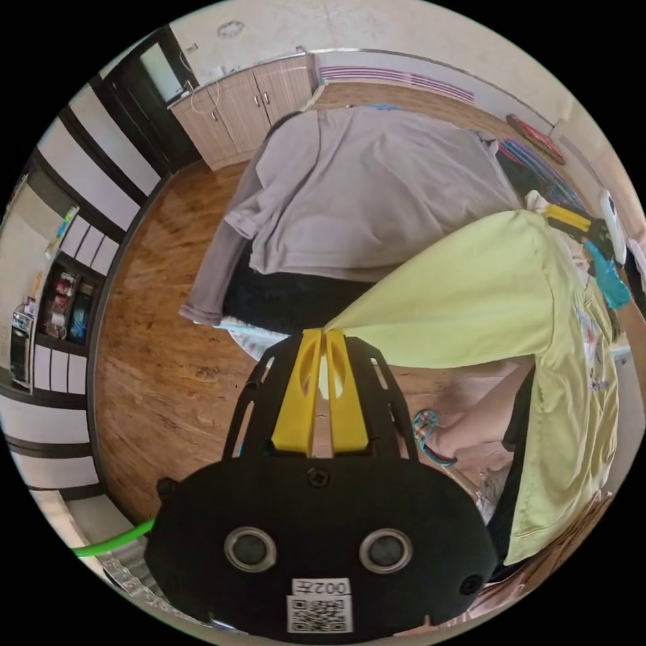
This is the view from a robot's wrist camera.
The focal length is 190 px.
> Depth of point (x=182, y=246) from the viewer?
approx. 113.5 cm
> Work out how far point (x=182, y=246) is from point (x=336, y=276).
approx. 154.8 cm
> What's the depth of point (x=336, y=276) in this frame?
approx. 24.4 cm
> Looking at this photo, is point (x=463, y=383) farther from the camera than point (x=457, y=222)? Write 1 for yes and 0 for no.
1
> please estimate depth for point (x=252, y=241)
approx. 26.1 cm
